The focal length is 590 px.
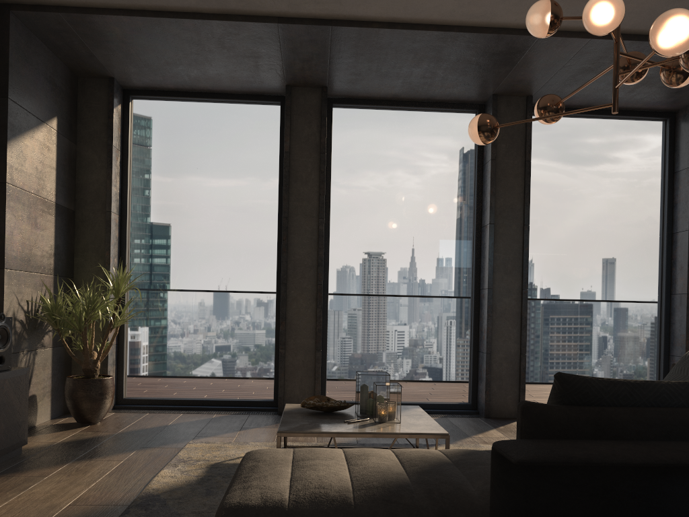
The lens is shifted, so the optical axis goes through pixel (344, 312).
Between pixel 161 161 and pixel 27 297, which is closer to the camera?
pixel 27 297

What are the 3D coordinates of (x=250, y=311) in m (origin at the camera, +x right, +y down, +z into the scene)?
(-0.90, -0.02, 5.70)

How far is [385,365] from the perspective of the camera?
5.77 meters

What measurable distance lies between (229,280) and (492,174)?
2.66 metres

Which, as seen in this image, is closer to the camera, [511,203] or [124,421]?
[124,421]

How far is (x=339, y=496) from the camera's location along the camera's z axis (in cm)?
196

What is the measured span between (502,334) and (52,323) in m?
3.87

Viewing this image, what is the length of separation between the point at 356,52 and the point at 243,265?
2162 millimetres

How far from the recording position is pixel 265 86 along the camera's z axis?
5.46 meters

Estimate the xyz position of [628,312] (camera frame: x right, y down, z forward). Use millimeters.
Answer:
(2819, -3, 5891)

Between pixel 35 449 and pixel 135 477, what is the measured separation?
3.46 feet

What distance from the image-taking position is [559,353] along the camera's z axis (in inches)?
231

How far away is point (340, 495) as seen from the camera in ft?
6.47

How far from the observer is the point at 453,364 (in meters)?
5.80

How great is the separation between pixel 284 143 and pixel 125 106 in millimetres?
1578

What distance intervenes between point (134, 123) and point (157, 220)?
94 centimetres

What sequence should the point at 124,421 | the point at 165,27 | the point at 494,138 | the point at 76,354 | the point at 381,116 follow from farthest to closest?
the point at 381,116, the point at 76,354, the point at 124,421, the point at 165,27, the point at 494,138

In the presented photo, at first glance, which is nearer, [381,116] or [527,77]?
[527,77]

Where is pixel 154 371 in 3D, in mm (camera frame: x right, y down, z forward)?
(-1809, 561, 5656)

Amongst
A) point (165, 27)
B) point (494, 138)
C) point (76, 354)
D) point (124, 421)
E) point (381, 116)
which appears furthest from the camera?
point (381, 116)

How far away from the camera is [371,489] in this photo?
2014mm

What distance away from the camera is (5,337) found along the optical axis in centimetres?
363

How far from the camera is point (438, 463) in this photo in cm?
229
